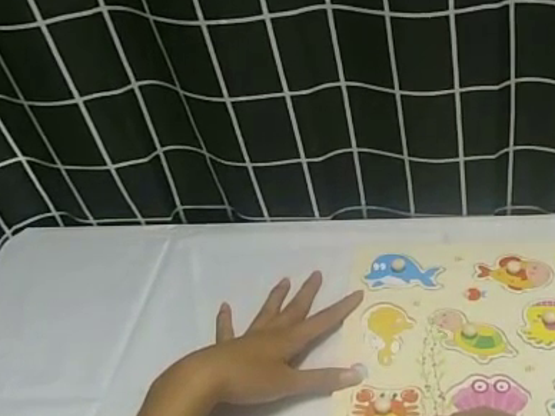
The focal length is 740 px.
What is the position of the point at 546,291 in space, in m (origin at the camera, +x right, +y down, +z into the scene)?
(0.235, 0.082, 0.632)

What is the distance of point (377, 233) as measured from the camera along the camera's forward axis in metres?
0.74

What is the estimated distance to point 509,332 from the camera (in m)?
0.61

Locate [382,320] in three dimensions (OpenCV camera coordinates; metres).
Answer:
(0.092, 0.108, 0.649)

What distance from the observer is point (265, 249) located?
750mm

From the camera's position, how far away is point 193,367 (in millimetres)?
559

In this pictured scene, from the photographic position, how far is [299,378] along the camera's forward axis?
2.002ft

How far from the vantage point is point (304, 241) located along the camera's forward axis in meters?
0.74

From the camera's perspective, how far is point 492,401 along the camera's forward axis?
0.57 metres

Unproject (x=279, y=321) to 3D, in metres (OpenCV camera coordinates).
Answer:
(0.004, 0.108, 0.665)

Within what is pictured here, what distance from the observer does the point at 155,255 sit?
2.538ft

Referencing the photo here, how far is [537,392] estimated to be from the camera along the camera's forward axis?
1.849ft
